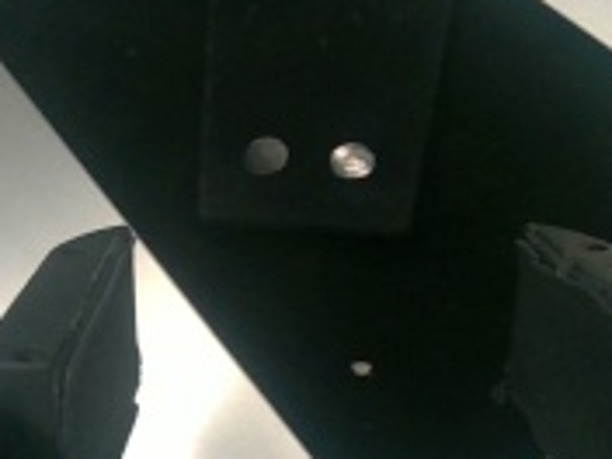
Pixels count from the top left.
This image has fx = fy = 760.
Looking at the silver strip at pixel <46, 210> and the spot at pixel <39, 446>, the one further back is the silver strip at pixel <46, 210>.
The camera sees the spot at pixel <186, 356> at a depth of 13.6 centimeters.
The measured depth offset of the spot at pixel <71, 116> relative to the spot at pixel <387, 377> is 3.0 centimeters.
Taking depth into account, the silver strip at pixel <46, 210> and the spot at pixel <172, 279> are 3.3 centimeters apart.
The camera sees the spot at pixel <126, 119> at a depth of 15.9 centimeters.
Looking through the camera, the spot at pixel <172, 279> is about 14.1 centimeters away.
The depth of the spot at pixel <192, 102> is 16.0 centimeters.
